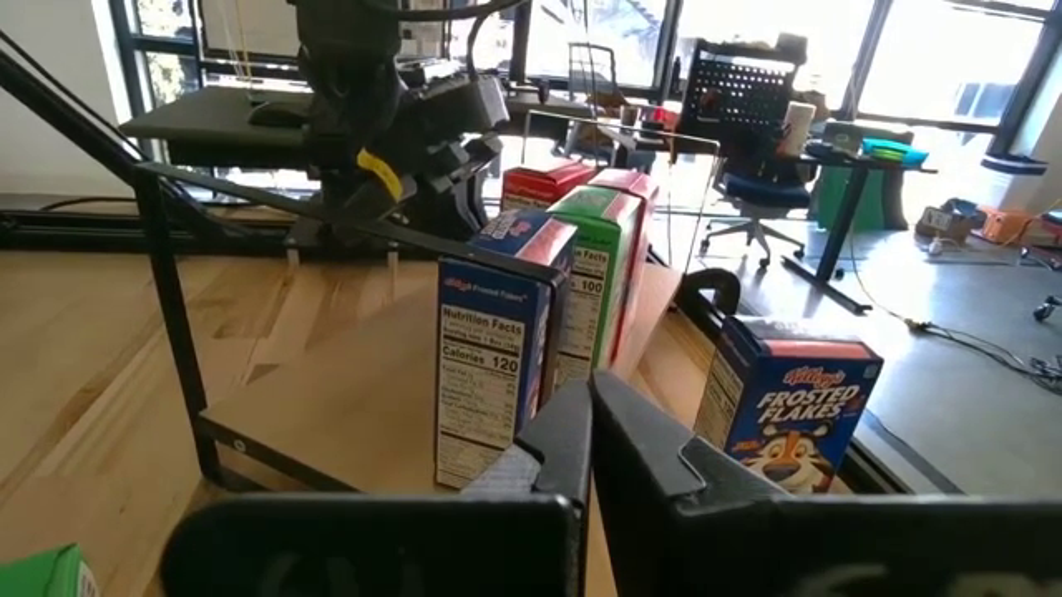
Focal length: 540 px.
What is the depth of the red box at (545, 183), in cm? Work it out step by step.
True size ≈ 6.7 cm
Opposite edges: (503, 194), (593, 173)
Size in pixels = √((593 − 503)² + (194 − 173)²) = 92 px
Distance = focal length × true size / size in pixels = 540 × 6.7 / 92 = 39.3 cm
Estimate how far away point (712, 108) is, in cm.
222.3
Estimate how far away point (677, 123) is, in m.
2.246
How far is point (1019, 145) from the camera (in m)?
4.149
